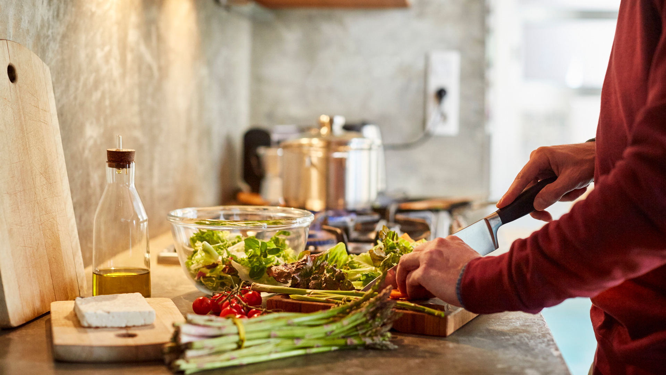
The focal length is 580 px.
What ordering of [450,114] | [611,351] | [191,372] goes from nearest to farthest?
[191,372], [611,351], [450,114]

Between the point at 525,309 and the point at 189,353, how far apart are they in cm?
42

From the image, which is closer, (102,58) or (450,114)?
(102,58)

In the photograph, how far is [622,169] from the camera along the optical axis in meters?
0.67

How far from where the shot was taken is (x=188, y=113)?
6.55 feet

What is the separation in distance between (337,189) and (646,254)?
1254 mm

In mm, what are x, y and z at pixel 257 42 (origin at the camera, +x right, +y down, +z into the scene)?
(-358, -686, 2768)

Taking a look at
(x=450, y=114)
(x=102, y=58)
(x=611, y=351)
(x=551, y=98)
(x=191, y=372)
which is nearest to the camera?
(x=191, y=372)

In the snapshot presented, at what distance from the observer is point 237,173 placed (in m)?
2.66

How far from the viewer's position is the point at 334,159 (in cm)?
187

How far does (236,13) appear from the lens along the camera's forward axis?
2.53 metres

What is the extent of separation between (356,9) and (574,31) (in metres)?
1.29

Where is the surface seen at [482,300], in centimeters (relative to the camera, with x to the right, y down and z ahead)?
(20, 15, 77)

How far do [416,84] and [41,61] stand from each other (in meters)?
1.91

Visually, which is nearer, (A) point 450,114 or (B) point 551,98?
(A) point 450,114

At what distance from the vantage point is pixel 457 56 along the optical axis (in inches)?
105

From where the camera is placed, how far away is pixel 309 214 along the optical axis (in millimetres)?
1149

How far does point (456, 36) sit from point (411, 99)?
1.14 feet

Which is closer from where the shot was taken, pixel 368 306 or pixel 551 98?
pixel 368 306

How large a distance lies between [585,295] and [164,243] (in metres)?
1.24

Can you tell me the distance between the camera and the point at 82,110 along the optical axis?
128cm

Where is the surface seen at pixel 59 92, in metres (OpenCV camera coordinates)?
(-0.56, -0.19, 1.18)

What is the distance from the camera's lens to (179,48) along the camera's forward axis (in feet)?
6.20
